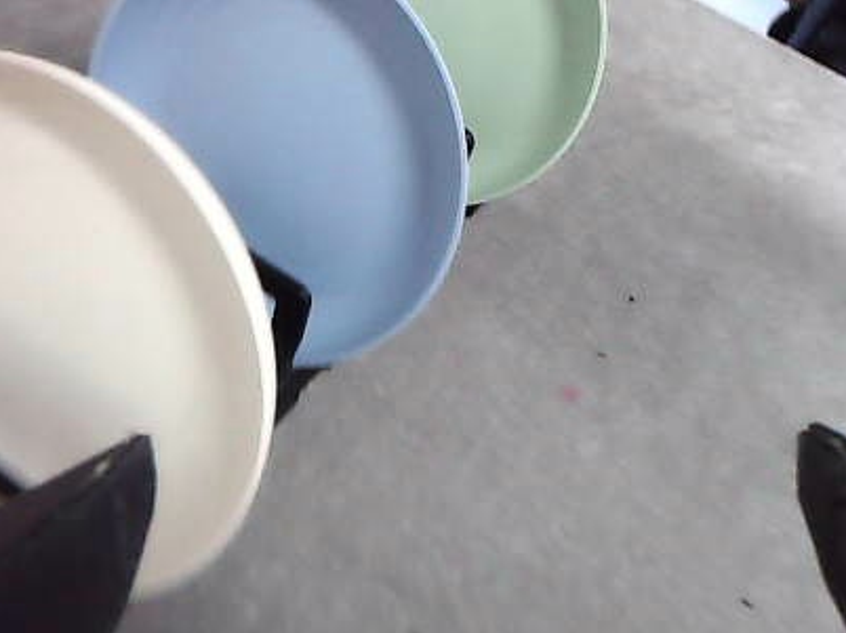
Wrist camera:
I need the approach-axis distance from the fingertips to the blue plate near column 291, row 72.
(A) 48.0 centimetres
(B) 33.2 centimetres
B
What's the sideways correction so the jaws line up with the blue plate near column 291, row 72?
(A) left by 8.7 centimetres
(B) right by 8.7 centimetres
A
